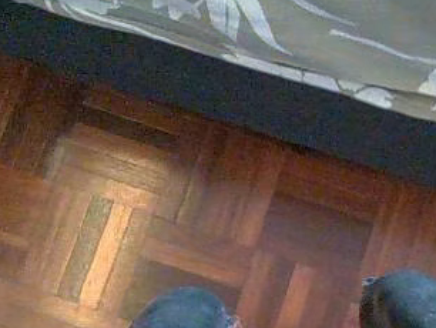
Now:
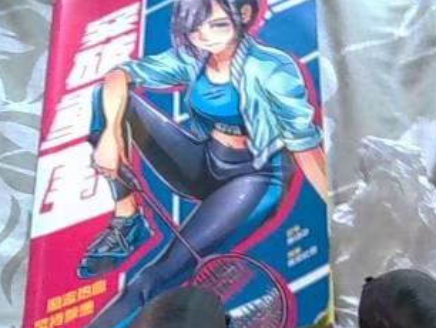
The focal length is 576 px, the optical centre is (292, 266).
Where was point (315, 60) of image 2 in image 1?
out of view
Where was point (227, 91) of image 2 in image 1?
out of view
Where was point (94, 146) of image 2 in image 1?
out of view
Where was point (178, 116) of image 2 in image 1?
out of view
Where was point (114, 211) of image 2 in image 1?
out of view
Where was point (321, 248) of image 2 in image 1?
out of view
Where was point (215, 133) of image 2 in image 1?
out of view
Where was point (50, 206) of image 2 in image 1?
out of view
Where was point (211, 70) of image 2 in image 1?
out of view
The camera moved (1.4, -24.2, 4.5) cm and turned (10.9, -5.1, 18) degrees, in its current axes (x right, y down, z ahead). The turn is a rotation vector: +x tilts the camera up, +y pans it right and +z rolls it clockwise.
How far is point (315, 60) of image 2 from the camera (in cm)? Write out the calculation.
In image 1: out of view, so can't triangulate
Estimated depth ≈ 31.4 cm
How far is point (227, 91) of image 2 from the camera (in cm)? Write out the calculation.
In image 1: out of view, so can't triangulate
Estimated depth ≈ 31.3 cm
